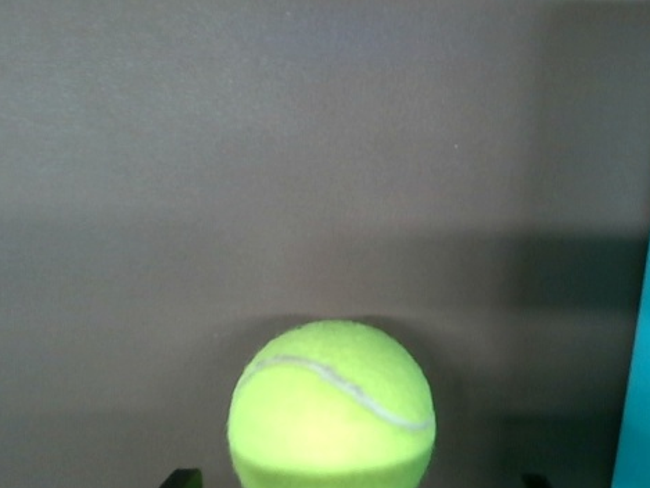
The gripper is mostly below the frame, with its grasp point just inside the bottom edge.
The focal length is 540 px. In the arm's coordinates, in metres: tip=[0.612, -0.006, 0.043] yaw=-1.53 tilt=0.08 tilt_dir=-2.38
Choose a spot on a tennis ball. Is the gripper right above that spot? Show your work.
Tennis ball: pixel (333, 422)
Spot straight below the gripper: (364, 484)
Offset right in the image ≈ -0.008 m
Offset up in the image ≈ 0.026 m
Image right, in the arm's axes = (cos(yaw), sin(yaw)) = (cos(-1.53), sin(-1.53)) = (0.041, -0.999)
Image up, in the arm's axes = (-sin(yaw), cos(yaw)) = (0.999, 0.041)
Move = offset right × image right + offset up × image up = -0.008 × (0.041, -0.999) + 0.026 × (0.999, 0.041) = (0.026, 0.009) m
Goal = tip + move = (0.612, -0.006) + (0.026, 0.009) = (0.638, 0.003) m
Length of the move = √(0.026² + 0.009²) = 0.028 m
Lined up (within 0.02 m)? 0.028 ≥ 0.02, so no
